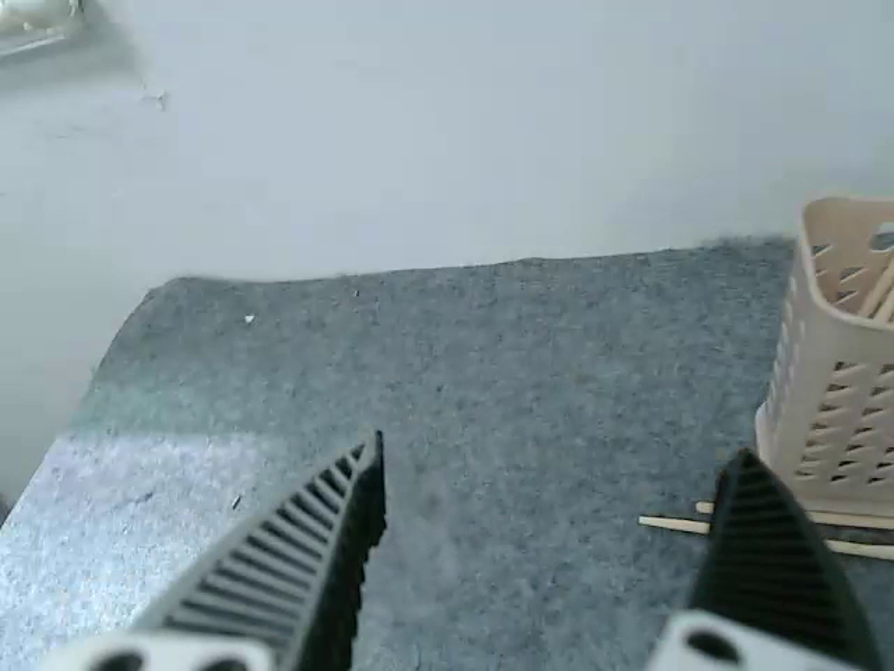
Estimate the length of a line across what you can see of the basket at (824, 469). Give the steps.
Real span ~ 15.1 cm
Edges: (824, 199), (824, 509)
Span in pixels = 509 - 199 = 310 px
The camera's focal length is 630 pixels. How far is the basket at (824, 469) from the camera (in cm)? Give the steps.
Distance = focal length * real span / span in pixels = 630 * 15.1 / 310 = 30.7 cm
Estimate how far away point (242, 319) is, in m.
0.49
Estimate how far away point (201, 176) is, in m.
0.53
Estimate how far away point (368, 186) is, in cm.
50.7
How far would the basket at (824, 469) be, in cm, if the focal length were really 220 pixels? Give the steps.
Distance = focal length * real span / span in pixels = 220 * 15.1 / 310 = 10.7 cm
